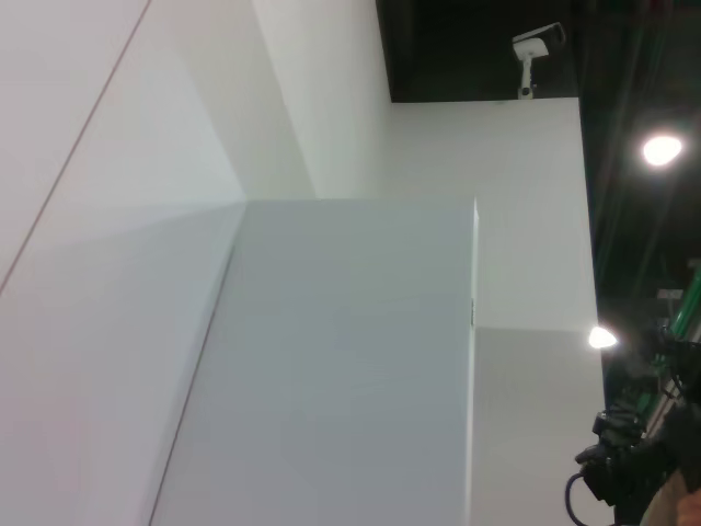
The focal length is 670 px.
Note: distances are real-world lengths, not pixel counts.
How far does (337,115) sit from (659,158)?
109.38 inches

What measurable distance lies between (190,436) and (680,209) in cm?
465.8

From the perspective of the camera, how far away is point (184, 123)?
3.173 ft

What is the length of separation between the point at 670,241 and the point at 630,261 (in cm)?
41.9

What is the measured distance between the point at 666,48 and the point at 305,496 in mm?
4049

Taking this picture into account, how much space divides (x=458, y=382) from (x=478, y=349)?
1.319 meters

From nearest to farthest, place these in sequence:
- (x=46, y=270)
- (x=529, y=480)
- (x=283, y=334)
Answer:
1. (x=46, y=270)
2. (x=283, y=334)
3. (x=529, y=480)

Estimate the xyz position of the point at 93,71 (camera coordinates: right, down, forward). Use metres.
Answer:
(-0.280, -0.218, 0.756)

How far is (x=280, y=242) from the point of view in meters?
1.069

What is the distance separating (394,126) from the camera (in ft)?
9.529

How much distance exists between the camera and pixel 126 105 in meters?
0.816

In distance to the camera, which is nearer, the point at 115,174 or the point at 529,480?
the point at 115,174

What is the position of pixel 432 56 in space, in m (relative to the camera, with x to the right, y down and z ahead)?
(0.390, -0.924, 2.952)

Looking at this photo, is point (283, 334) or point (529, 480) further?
point (529, 480)

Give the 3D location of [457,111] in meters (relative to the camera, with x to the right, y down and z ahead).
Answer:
(0.497, -0.678, 2.924)

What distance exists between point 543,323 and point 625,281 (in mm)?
3822

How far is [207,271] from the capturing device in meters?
1.001

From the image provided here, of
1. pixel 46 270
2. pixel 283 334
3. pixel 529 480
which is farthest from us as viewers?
pixel 529 480

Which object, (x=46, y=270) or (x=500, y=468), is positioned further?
(x=500, y=468)

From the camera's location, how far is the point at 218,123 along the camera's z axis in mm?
1094

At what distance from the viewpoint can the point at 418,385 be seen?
0.866m

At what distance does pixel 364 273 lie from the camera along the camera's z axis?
1001 mm

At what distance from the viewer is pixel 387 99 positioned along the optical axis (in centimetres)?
293.0
